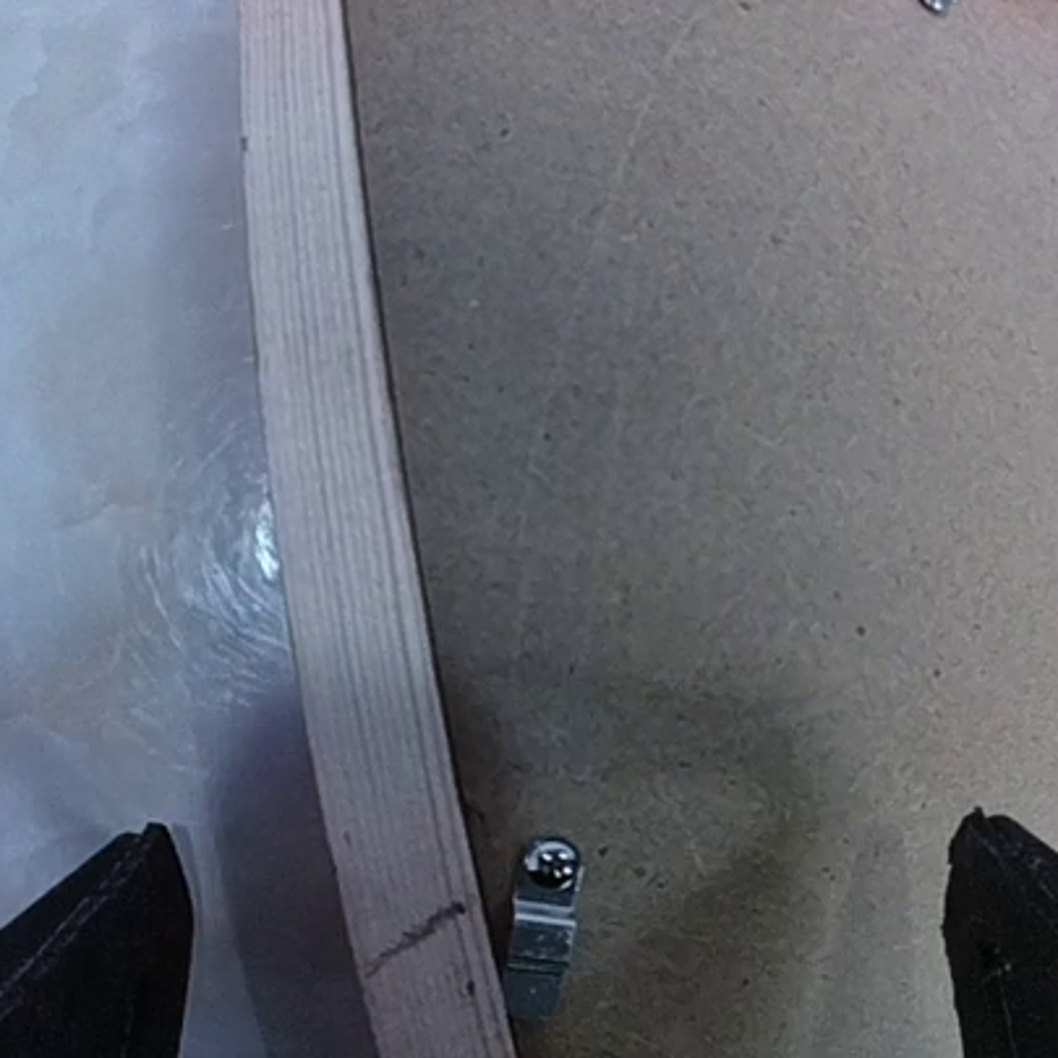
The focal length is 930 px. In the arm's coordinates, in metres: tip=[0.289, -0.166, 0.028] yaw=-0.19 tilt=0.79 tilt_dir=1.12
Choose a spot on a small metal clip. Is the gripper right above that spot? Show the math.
Small metal clip: at (552, 863)
Spot straight below the gripper: (545, 877)
Error right in the image: about 0.001 m
Error up in the image: about 0.001 m
Image right, in the arm's axes = (cos(yaw), sin(yaw)) = (cos(-0.19), sin(-0.19)) = (0.982, -0.189)
Image up, in the arm's axes = (-sin(yaw), cos(yaw)) = (0.189, 0.982)
Move = error right * image right + error up * image up = 0.001 * (0.982, -0.189) + 0.001 * (0.189, 0.982) = (0.001, 0.001) m
Target = tip + move = (0.289, -0.166) + (0.001, 0.001) = (0.290, -0.165) m
Length of the move = sqrt(0.001^2 + 0.001^2) = 0.001 m
Lined up (within 0.02 m)? 0.001 < 0.02, so yes
